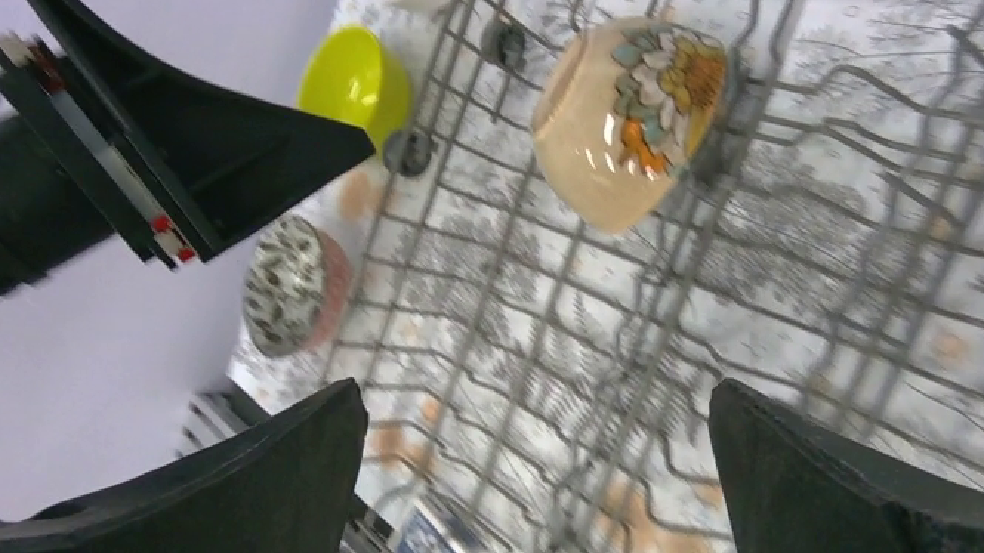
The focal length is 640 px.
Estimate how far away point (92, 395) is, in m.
0.630
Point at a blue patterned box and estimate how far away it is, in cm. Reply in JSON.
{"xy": [434, 544], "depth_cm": 44.1}
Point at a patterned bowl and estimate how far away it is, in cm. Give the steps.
Pixel: (299, 277)
Edges: (277, 355), (313, 225)
Apparent size = sqrt((313 - 277)^2 + (355 - 225)^2) = 135 px
True size: about 11.3 cm
Depth = focal length * true size / apparent size = 640 * 11.3 / 135 = 53.6 cm
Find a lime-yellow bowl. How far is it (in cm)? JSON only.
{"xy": [355, 82], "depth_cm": 54.7}
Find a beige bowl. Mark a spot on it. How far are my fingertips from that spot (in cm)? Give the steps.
Where the fingertips would meet: at (535, 393), depth: about 14.9 cm
Beige bowl: at (639, 77), depth: about 28.7 cm
Forward = object depth - fingertip depth = 28.7 - 14.9 = 13.8 cm
Right of the fingertips: about 4.6 cm
Down from the fingertips: about -12.5 cm
Total distance = sqrt(forward^2 + right^2 + down^2) = sqrt(13.8^2 + 4.6^2 + (-12.5)^2) = 19.2 cm
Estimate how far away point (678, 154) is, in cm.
29.1
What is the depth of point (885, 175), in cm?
31.0
